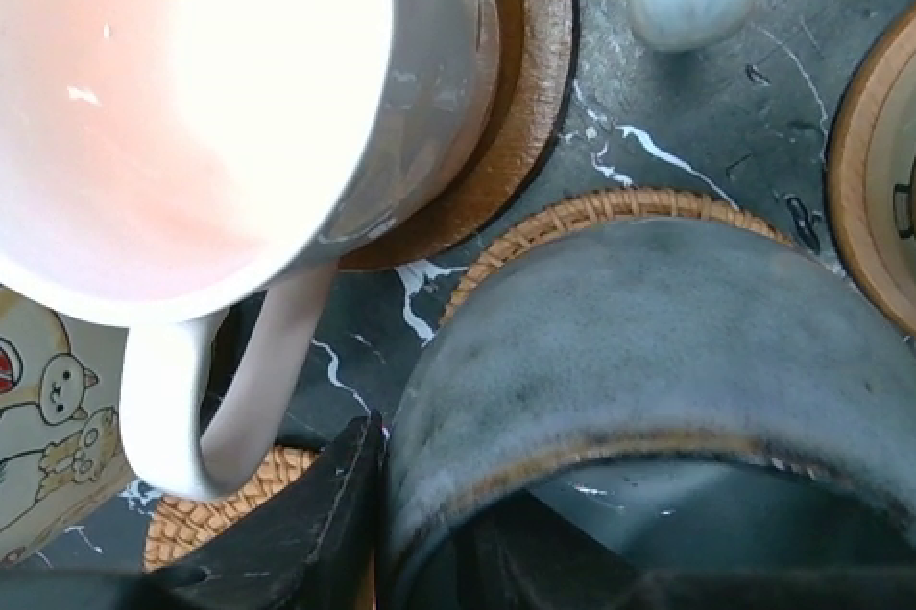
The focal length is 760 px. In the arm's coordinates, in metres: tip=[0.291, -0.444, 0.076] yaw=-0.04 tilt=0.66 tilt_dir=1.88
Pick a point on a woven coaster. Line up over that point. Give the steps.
Woven coaster: at (183, 526)
Going straight down, the gripper lands at: (471, 362)
Offset right in the image: about -0.090 m
Offset up in the image: about -0.061 m
Image right, in the arm's axes = (cos(yaw), sin(yaw)) = (cos(-0.04), sin(-0.04)) = (0.999, -0.040)
Image up, in the arm's axes = (-sin(yaw), cos(yaw)) = (0.040, 0.999)
Move = offset right * image right + offset up * image up = -0.090 * (0.999, -0.040) + (-0.061) * (0.040, 0.999) = (-0.092, -0.057) m
New position = tip + move = (0.291, -0.444) + (-0.092, -0.057) = (0.199, -0.501) m
Length of the move = sqrt((-0.092)^2 + (-0.057)^2) = 0.108 m
Lined up before moving (within 0.02 m)? 0.108 >= 0.02, so no
